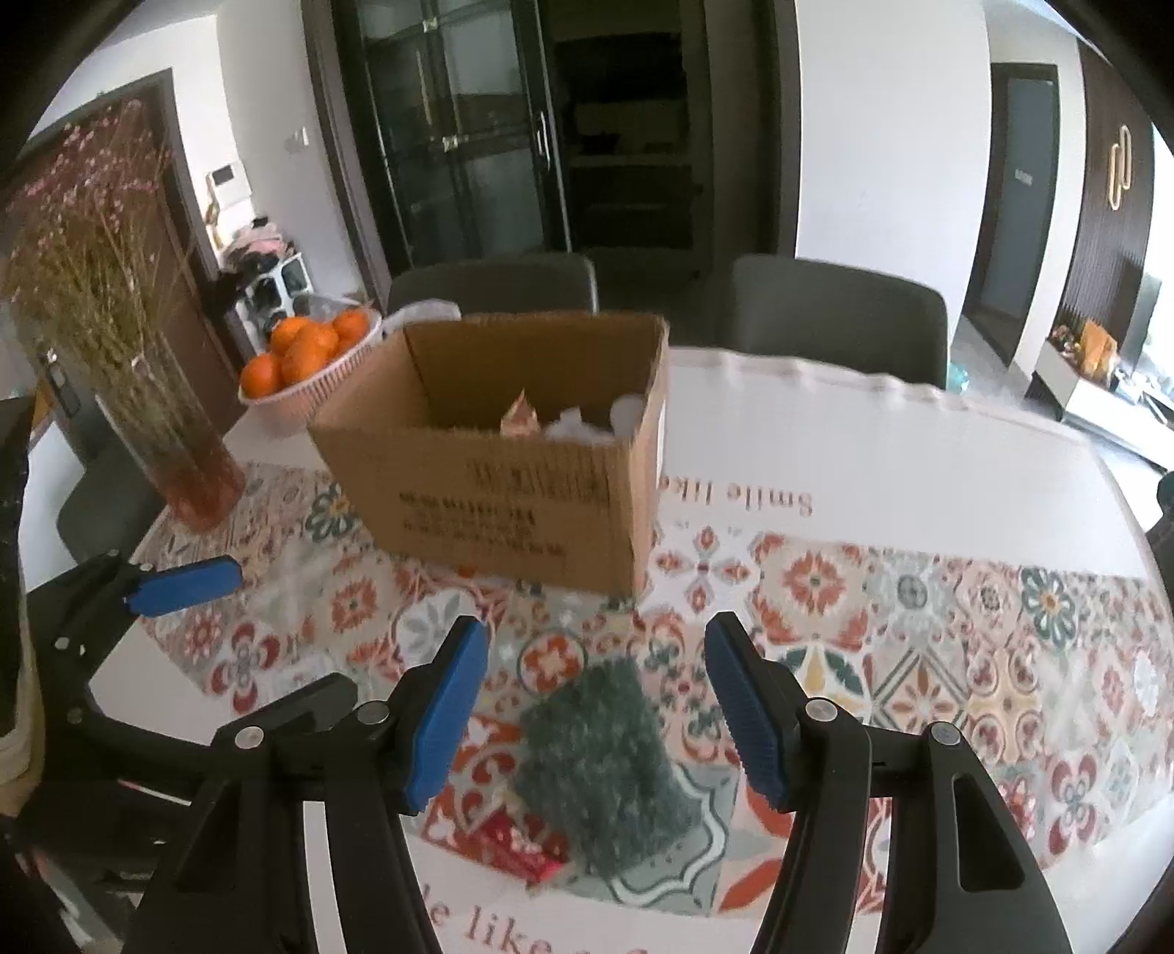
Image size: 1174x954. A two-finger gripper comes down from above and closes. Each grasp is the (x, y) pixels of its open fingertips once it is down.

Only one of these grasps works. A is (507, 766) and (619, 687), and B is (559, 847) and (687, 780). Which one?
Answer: B

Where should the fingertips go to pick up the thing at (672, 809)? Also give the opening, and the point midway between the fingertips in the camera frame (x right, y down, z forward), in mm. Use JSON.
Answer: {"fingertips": [[559, 845], [682, 765]], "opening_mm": 89, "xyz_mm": [17, 178, 223]}

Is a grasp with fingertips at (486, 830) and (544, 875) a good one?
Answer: No

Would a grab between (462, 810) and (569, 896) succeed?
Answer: Yes

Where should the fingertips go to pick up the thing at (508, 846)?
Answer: [[480, 811], [561, 881]]

